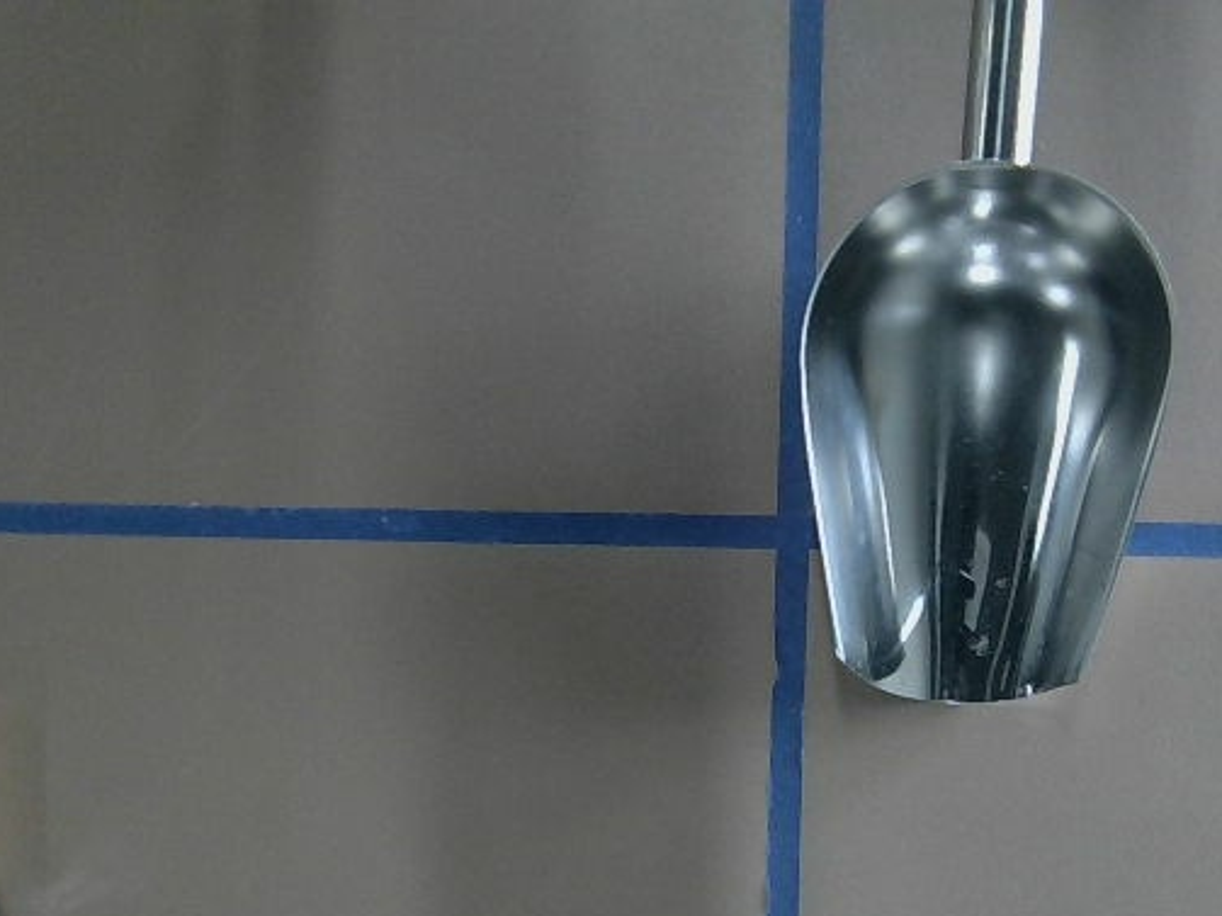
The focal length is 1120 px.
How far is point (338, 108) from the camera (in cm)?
35.4
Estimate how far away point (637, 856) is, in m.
0.348
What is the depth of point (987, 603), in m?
0.319
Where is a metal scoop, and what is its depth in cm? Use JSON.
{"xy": [989, 438], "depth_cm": 31.0}
